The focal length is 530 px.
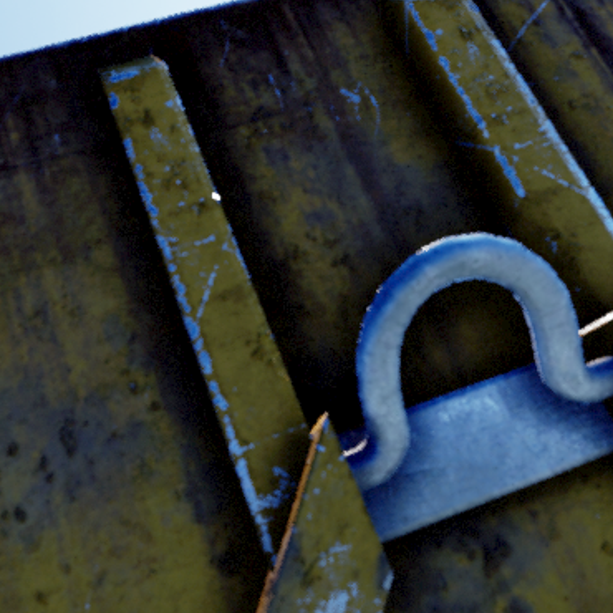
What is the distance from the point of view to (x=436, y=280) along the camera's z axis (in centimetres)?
40

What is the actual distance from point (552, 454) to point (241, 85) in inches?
18.9

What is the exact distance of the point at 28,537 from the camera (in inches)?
15.4

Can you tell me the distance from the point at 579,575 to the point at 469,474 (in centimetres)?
12

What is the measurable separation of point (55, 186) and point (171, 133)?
0.43 feet

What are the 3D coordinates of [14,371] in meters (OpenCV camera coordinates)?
(-0.26, 0.06, 0.44)

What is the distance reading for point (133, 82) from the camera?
0.53 metres

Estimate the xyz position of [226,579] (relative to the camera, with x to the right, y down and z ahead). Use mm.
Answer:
(-65, 218, 399)

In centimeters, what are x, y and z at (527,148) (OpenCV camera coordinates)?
(21, -15, 55)

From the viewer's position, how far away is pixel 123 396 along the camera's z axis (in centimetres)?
45

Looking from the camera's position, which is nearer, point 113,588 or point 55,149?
point 113,588

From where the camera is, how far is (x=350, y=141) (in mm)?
585

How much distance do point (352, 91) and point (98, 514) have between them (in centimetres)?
50

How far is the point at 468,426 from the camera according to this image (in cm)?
47

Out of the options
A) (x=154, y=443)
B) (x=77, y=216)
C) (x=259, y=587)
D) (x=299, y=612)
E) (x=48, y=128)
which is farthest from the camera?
(x=48, y=128)

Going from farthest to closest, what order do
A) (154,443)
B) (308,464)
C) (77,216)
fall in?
1. (77,216)
2. (154,443)
3. (308,464)

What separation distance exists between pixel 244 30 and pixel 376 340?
0.43 m

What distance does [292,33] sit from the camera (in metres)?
0.64

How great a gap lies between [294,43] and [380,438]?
460mm

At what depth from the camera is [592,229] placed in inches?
20.4

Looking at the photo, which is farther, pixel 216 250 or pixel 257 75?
pixel 257 75

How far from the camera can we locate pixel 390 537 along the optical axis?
1.38ft

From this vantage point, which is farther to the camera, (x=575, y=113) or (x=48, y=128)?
(x=575, y=113)
